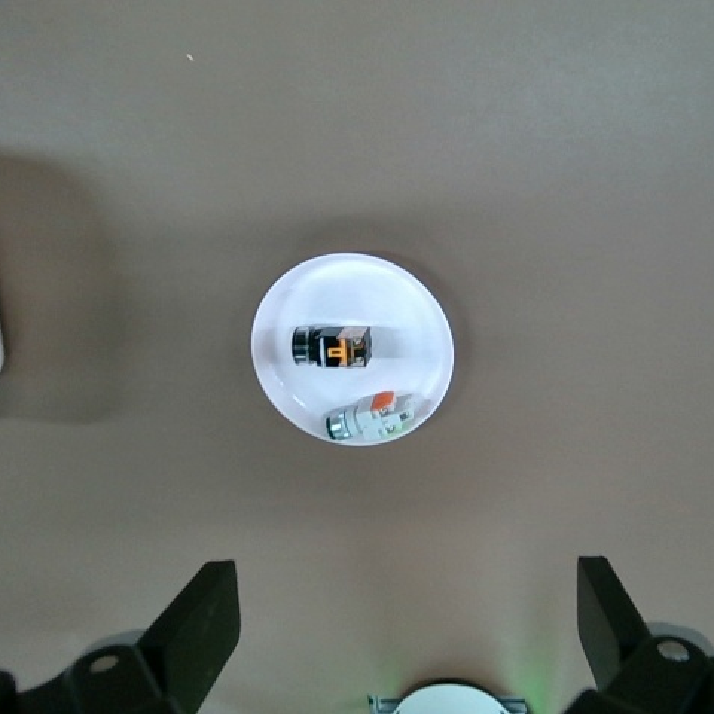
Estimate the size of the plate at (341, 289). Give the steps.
Real size ≈ 18.4 cm
Edges: (252, 349), (452, 349)
Size in pixels = 452 - 252 = 200 px
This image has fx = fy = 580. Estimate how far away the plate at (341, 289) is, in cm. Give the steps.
Distance from the camera = focal length × real size / size in pixels = 580 × 18.4 / 200 = 53.4 cm
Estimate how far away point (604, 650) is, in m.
0.122
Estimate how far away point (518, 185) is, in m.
0.481
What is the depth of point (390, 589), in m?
0.629
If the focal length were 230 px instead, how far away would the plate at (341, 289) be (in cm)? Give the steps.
Distance from the camera = focal length × real size / size in pixels = 230 × 18.4 / 200 = 21.2 cm
